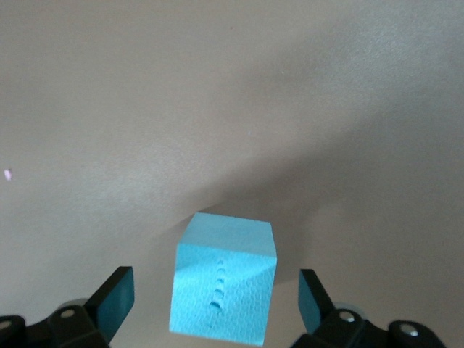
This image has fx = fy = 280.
the light blue cube at x=226, y=261 from gripper fingertips: 14 mm
